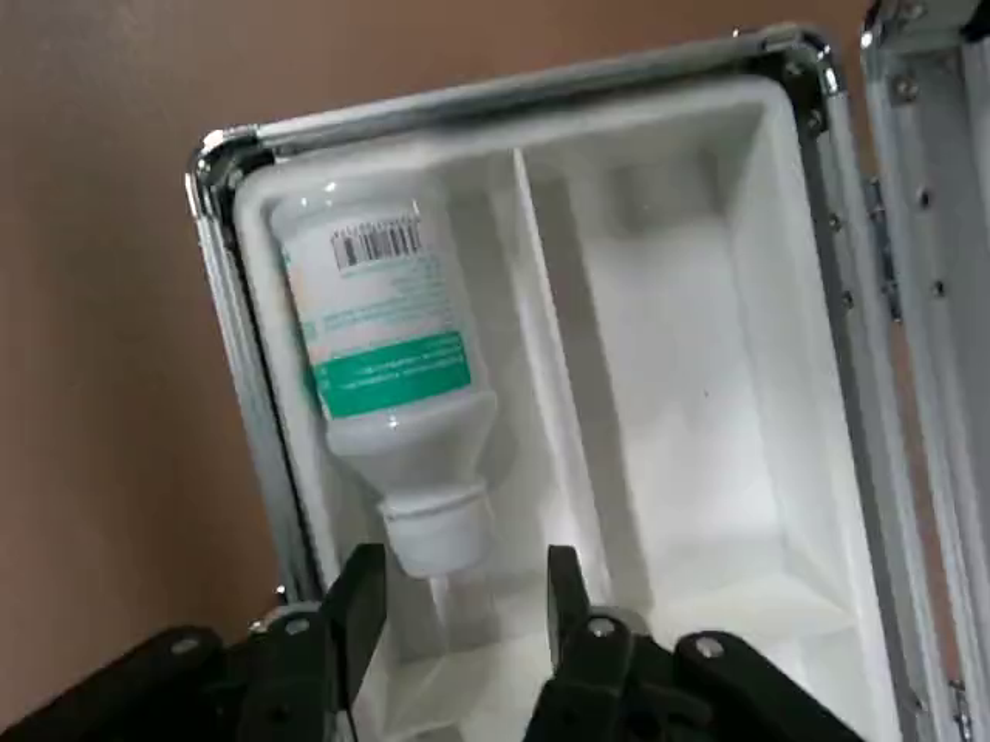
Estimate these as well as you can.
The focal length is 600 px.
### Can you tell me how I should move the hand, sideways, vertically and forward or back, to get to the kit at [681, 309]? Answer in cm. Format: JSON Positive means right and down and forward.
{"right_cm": 6.4, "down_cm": -6.8, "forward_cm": 3.9}

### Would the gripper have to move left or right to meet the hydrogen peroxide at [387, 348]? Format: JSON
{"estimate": "left"}

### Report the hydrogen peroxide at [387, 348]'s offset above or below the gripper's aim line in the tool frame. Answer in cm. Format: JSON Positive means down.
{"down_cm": -5.9}

